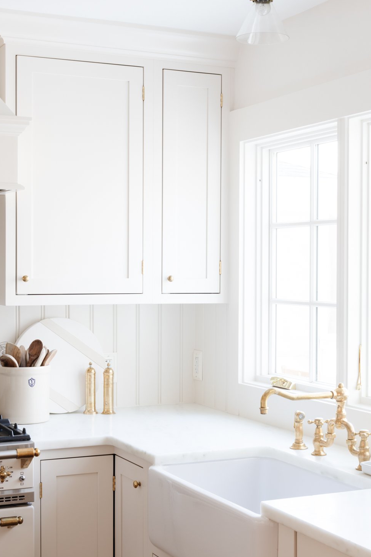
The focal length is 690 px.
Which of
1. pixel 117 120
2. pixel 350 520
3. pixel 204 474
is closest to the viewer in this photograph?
pixel 350 520

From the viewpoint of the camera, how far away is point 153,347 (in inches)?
129

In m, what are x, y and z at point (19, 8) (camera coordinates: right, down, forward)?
(-0.61, -0.99, 2.59)

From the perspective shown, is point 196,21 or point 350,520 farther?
point 196,21

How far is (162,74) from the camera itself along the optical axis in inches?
114

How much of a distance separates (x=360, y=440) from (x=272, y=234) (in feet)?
3.35

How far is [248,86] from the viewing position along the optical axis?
2.94m

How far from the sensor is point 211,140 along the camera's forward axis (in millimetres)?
3004

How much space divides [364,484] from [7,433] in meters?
1.27

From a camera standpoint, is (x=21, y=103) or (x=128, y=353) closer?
(x=21, y=103)

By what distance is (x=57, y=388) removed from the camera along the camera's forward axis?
3.01 m

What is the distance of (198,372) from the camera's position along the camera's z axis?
10.8ft

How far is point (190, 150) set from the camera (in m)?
2.97

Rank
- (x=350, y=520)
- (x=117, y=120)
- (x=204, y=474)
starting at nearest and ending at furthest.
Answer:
(x=350, y=520)
(x=204, y=474)
(x=117, y=120)

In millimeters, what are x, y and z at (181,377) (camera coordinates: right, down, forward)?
(-19, 480, 3342)

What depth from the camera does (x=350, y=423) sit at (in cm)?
227

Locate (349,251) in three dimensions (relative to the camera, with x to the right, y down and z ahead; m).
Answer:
(0.57, -0.09, 2.41)

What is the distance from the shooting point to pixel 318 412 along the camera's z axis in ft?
8.23

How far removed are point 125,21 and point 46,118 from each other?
19.4 inches

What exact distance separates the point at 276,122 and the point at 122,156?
634 millimetres

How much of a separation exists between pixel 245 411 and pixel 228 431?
0.29 m

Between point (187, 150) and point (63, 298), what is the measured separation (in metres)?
0.82
